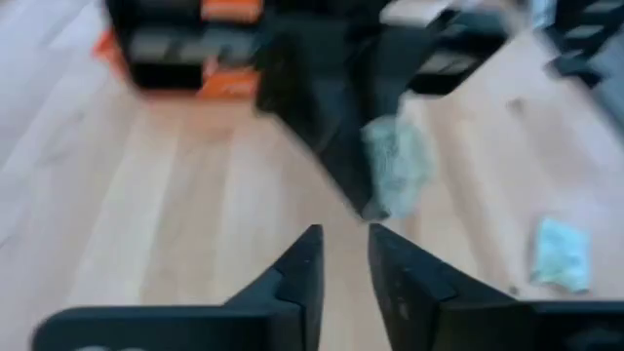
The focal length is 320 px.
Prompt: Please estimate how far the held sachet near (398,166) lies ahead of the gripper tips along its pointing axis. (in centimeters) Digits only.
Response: 2.0

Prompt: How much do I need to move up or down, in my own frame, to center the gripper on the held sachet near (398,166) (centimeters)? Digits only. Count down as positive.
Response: -1.8

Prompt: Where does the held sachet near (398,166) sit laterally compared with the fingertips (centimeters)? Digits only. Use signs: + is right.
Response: 2.2

